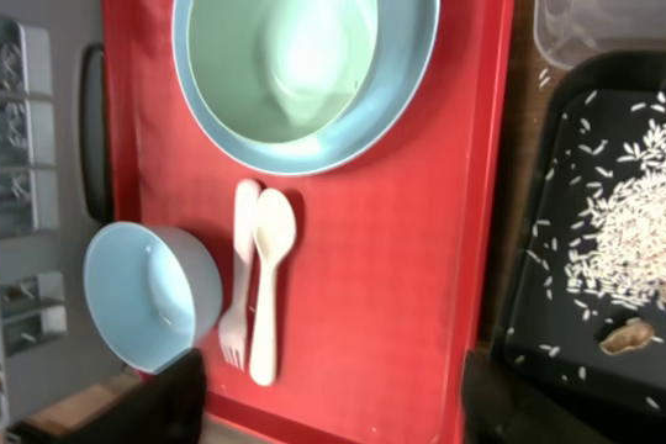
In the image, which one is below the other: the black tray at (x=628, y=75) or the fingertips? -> The fingertips
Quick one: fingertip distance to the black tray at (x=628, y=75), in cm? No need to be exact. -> 19 centimetres
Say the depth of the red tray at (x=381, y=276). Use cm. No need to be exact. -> 27 centimetres
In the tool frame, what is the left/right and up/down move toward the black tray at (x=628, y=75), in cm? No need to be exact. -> 14 centimetres to the right, 6 centimetres up
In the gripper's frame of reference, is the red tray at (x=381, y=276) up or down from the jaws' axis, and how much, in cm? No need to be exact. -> 7 centimetres down
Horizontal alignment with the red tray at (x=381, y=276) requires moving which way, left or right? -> Right
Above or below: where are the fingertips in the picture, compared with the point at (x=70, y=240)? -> Below
